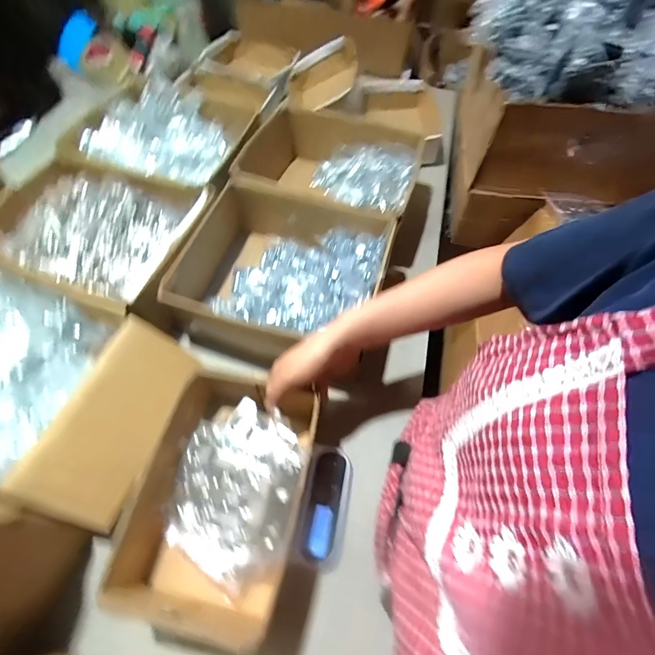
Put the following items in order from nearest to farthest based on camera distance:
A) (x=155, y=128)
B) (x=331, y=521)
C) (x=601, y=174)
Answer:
(x=331, y=521)
(x=601, y=174)
(x=155, y=128)

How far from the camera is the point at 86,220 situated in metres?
0.64

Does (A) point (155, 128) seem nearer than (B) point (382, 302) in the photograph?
No

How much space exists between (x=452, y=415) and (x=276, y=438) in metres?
0.23

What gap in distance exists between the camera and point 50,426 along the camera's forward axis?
0.41 m

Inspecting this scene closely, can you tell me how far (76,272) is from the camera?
59.8 cm

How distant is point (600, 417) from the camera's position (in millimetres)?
177

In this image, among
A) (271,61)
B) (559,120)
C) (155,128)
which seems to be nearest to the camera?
(559,120)

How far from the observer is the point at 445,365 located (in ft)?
2.83

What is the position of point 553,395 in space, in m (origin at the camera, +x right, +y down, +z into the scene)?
(0.126, 0.038, 0.200)

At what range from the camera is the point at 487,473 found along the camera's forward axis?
0.767 feet

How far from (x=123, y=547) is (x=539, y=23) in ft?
2.96

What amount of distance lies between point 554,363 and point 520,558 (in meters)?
0.11

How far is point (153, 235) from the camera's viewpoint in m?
0.66

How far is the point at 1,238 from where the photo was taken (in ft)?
1.94

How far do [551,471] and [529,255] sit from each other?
229 mm

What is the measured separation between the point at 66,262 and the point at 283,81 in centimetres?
67.4

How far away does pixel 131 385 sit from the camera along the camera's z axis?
1.567 feet

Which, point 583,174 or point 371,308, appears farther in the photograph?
point 583,174

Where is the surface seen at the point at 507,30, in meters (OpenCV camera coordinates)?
(0.309, -0.509, 0.617)

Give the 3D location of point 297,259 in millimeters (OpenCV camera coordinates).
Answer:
(-52, -120, 631)

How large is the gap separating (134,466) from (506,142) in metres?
0.77

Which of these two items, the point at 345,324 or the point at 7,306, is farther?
the point at 7,306
